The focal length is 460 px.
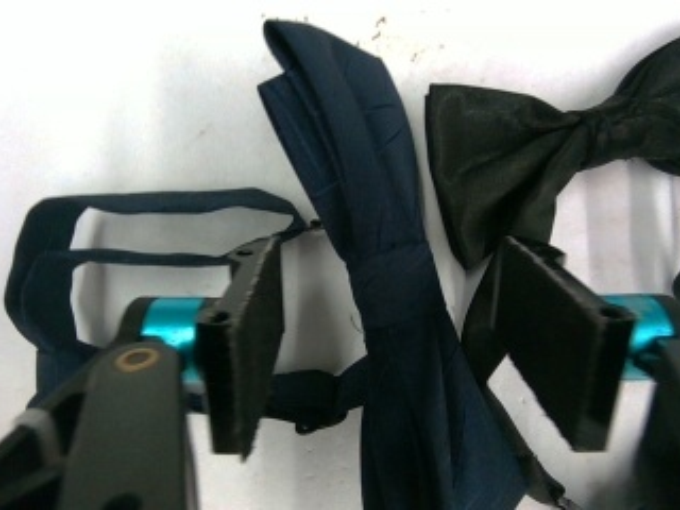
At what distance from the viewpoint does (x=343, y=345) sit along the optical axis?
0.127 metres

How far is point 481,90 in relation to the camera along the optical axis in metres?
0.115

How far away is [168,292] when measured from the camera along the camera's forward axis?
0.421ft

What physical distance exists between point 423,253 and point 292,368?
54 mm

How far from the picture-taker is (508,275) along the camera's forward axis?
9.1 cm

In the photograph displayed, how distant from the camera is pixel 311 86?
0.089m

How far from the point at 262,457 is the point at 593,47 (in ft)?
0.487

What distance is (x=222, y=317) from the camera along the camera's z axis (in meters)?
0.071

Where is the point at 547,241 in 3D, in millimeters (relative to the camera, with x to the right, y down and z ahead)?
(52, -3, 115)

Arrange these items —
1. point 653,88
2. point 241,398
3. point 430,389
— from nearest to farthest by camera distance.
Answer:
point 241,398 < point 430,389 < point 653,88

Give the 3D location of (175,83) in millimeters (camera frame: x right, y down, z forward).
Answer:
(-47, -49, 131)

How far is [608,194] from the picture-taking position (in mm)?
130

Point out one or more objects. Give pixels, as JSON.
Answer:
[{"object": "black bow tie", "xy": [593, 128]}, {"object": "navy bow tie", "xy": [392, 287]}]

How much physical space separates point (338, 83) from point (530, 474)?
0.287 feet

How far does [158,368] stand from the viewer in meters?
0.065

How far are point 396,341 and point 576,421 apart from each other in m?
0.035

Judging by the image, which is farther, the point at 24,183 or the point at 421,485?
the point at 24,183

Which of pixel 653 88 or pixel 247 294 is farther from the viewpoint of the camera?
pixel 653 88
